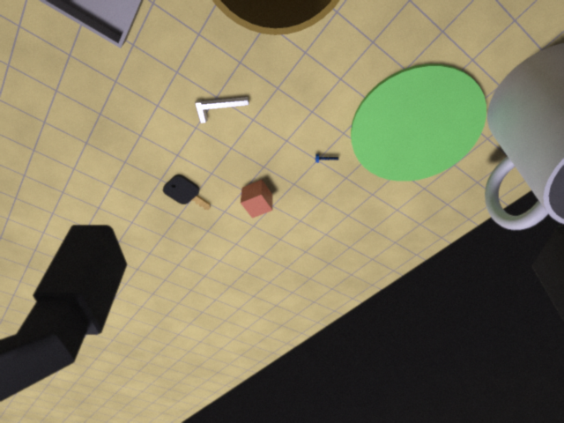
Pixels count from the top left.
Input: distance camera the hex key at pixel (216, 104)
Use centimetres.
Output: That's 29.5 centimetres.
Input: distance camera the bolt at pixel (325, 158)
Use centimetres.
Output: That's 33.0 centimetres.
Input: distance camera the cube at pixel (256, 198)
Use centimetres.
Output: That's 33.8 centimetres.
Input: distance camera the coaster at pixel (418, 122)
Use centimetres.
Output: That's 30.8 centimetres.
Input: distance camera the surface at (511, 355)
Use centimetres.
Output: That's 51.8 centimetres.
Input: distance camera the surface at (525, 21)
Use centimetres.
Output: That's 26.2 centimetres.
